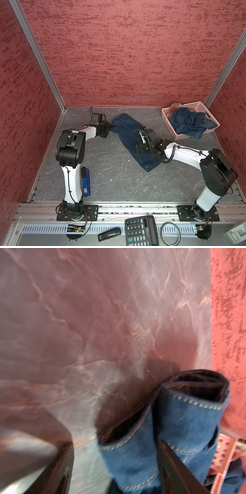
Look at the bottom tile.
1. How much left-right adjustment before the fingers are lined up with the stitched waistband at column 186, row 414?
Probably 0.053 m right.
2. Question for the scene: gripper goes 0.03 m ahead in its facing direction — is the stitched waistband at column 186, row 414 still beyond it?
No
